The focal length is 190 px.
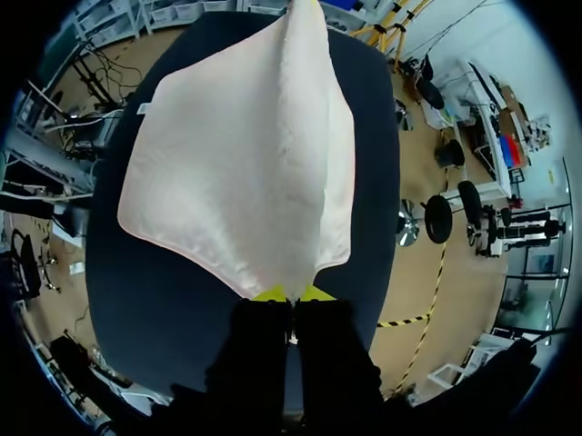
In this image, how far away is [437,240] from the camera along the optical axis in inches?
35.96

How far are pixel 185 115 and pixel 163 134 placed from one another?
48 mm

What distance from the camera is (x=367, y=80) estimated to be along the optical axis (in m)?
0.41

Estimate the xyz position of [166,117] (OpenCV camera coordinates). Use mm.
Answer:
(-218, -166, 239)

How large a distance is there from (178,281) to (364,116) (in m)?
0.53

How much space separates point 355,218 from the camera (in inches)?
14.46

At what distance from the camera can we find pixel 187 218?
0.781 feet

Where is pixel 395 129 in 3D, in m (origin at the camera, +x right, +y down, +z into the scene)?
(0.261, -0.226, 0.418)

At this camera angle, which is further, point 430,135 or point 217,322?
point 430,135

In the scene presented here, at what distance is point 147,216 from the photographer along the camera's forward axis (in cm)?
23.2

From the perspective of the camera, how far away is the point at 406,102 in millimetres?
1415

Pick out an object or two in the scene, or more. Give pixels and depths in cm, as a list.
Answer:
- towel [246,154]: 23.2 cm

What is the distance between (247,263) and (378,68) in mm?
648

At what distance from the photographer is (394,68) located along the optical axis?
4.553ft

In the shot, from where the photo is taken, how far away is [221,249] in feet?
0.77

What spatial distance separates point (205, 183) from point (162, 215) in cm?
8.7

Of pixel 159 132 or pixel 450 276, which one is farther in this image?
pixel 450 276
